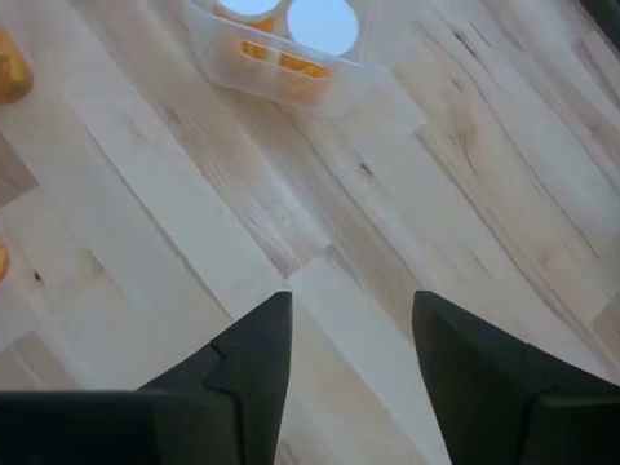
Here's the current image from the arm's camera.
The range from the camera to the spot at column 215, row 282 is 0.283 metres.
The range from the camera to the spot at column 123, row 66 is 0.297 metres.
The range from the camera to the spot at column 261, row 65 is 0.267 metres.
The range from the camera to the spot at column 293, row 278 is 0.295 metres.
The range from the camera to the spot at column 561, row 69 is 0.387 metres.
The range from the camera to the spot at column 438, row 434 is 0.296 metres.
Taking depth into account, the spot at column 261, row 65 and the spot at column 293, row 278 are 0.143 metres apart.
